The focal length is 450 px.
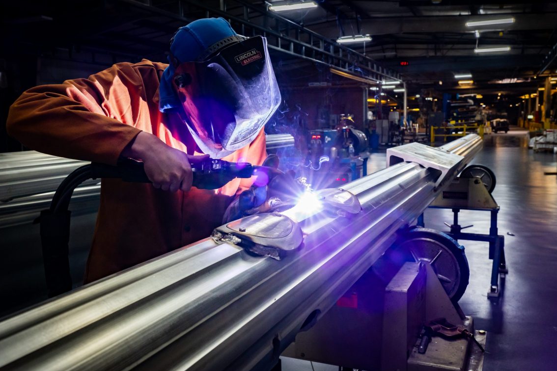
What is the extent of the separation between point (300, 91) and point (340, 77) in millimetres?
1414

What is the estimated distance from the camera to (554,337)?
9.07 ft

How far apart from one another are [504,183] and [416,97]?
71.8 ft

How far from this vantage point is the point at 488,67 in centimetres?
1878

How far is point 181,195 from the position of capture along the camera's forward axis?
1.33m

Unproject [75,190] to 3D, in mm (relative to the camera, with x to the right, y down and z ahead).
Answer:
(-1331, 34, 2966)

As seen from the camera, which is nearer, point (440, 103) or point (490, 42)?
point (490, 42)

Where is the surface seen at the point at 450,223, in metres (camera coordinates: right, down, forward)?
(2.12, 0.47, 5.53)

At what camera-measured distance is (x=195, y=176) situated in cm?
106

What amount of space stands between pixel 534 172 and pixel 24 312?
1108 centimetres

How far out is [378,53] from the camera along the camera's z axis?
18407 mm

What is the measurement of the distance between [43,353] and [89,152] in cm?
60

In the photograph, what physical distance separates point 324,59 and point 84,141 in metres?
11.5

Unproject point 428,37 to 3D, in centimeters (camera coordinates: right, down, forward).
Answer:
(545, -542, 1639)

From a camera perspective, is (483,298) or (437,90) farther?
(437,90)

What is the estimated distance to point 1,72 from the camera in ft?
17.8

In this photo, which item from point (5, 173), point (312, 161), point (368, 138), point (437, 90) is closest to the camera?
point (5, 173)

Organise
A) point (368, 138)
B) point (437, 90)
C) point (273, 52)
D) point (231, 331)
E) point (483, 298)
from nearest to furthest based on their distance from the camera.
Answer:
point (231, 331) < point (483, 298) < point (273, 52) < point (368, 138) < point (437, 90)

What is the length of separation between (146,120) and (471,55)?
19.8 meters

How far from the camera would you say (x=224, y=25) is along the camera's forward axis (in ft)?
4.30

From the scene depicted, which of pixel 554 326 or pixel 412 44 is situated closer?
pixel 554 326

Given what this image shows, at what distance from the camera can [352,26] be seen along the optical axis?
42.3 feet

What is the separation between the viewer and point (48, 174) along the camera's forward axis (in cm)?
264
